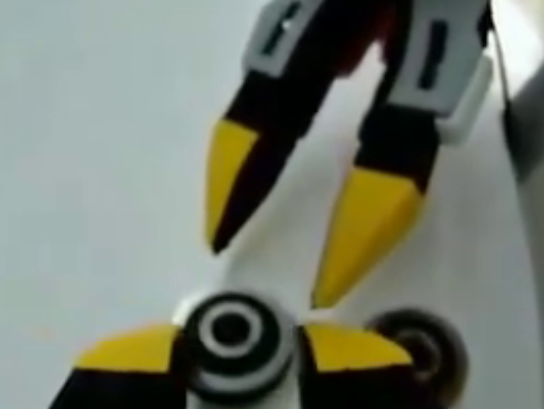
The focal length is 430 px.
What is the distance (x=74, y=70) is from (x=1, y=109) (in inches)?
2.42

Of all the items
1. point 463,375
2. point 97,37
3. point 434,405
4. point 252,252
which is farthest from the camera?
point 97,37

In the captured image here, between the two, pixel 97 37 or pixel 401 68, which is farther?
pixel 97 37

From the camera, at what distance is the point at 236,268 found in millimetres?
179

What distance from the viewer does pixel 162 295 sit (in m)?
0.17

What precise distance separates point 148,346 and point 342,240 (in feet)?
0.22

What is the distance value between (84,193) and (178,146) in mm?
56

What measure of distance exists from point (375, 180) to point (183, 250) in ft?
0.30

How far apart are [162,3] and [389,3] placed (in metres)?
0.26

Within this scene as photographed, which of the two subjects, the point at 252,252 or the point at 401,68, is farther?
the point at 252,252

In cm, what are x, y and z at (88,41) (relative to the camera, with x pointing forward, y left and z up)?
(30.3, 14.4, 12.5)

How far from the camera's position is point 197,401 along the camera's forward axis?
0.14 metres

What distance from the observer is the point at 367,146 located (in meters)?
0.14

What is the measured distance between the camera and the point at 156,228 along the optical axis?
19.1 cm

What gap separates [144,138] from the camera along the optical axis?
0.756ft

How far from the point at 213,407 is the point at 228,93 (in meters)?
0.18

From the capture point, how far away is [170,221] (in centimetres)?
19.3

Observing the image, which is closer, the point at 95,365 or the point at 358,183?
the point at 95,365

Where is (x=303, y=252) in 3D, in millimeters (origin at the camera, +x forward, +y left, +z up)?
(186, -14, -21)

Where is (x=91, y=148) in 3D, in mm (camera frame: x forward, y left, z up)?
(223, 99, 29)

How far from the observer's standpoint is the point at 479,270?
179mm

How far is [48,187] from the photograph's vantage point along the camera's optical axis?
20.2cm

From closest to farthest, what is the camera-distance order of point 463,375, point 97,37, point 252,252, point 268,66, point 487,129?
point 463,375, point 268,66, point 252,252, point 487,129, point 97,37
